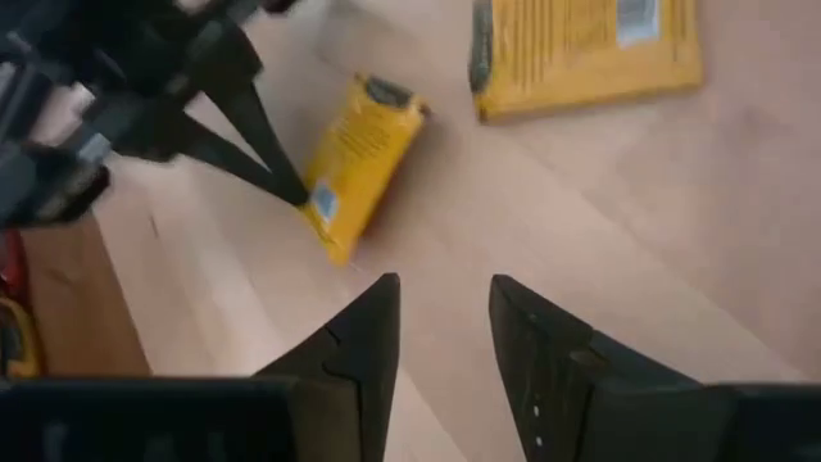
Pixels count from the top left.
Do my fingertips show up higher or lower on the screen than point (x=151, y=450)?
higher
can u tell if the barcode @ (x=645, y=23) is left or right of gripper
right
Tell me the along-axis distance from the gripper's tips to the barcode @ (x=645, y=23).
0.057 m
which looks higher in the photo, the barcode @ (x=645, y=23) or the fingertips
the barcode @ (x=645, y=23)
